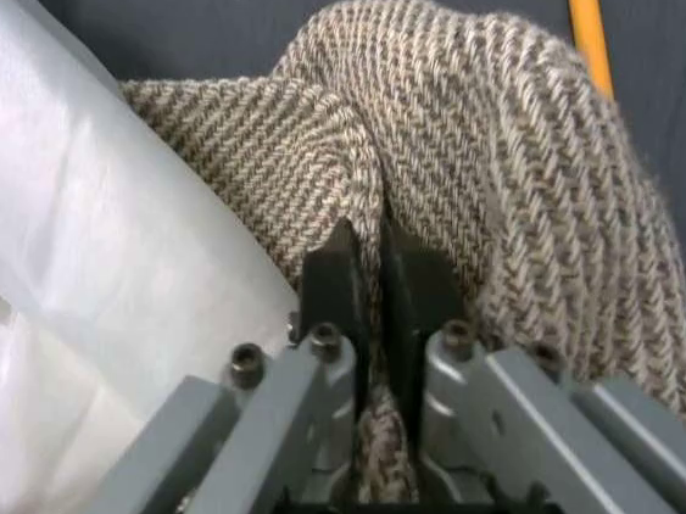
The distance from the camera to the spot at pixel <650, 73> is eighteen centimetres.
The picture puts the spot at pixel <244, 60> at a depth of nineteen centimetres.
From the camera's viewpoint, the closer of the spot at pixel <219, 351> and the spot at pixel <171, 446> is the spot at pixel <171, 446>.
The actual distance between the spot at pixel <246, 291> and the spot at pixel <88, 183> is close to five centimetres.
